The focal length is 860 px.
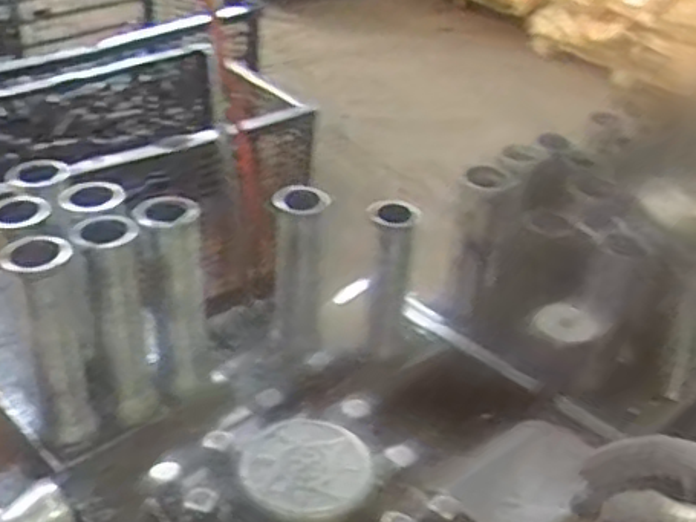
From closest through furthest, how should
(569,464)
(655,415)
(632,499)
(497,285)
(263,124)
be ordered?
(632,499)
(569,464)
(655,415)
(497,285)
(263,124)

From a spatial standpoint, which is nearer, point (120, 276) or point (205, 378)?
point (120, 276)

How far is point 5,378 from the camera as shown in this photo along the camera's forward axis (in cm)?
82.7

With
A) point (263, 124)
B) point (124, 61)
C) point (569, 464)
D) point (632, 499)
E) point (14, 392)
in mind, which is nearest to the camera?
point (632, 499)

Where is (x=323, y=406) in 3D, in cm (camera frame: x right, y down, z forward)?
(-2.8, 16.3, 96.4)

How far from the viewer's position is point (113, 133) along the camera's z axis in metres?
2.436

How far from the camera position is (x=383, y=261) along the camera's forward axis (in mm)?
929

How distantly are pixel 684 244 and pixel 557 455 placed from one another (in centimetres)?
33.1

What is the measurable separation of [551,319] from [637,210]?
168mm

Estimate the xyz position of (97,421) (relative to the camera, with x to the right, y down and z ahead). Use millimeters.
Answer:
(-222, 142, 750)

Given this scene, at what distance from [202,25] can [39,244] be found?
182.0 centimetres

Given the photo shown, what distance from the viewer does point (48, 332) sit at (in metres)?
0.693

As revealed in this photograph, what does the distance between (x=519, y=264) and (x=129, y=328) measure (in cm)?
46.4

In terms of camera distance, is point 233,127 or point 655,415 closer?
point 655,415

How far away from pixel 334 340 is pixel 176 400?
21.6 cm

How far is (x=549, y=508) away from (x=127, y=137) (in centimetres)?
201.8

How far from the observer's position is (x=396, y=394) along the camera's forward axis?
38.06 inches

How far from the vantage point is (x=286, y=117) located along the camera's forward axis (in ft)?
6.728

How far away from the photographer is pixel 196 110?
2.389m

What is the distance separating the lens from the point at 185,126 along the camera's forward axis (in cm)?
243.5

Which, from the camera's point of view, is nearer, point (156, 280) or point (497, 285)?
point (156, 280)

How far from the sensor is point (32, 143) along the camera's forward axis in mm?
2127

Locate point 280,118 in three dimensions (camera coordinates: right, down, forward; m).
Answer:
(-0.162, -0.342, 2.060)
